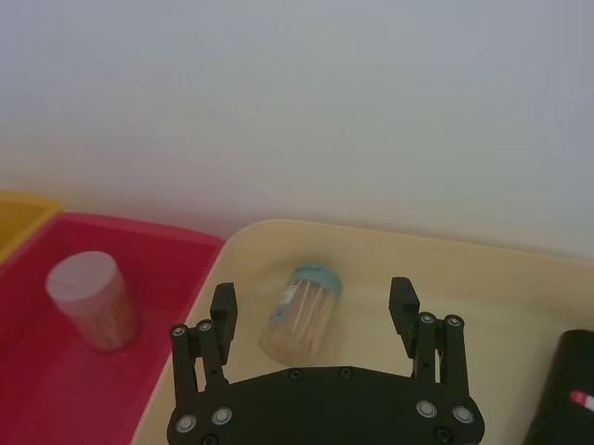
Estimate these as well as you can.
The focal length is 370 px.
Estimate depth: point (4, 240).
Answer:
About 15.7 inches
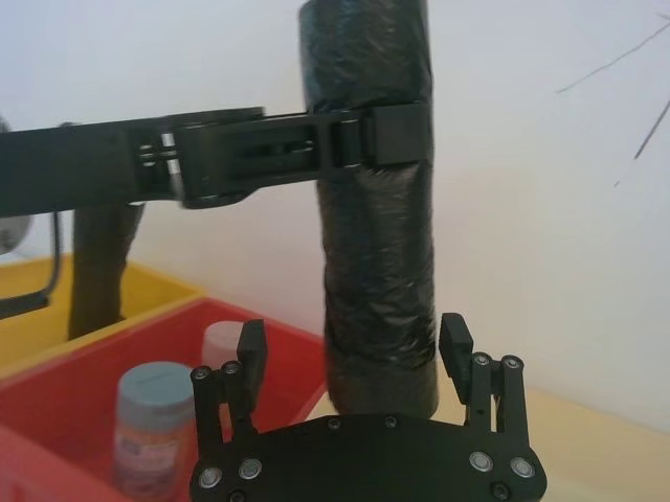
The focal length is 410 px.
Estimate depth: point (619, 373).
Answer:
About 14.2 inches
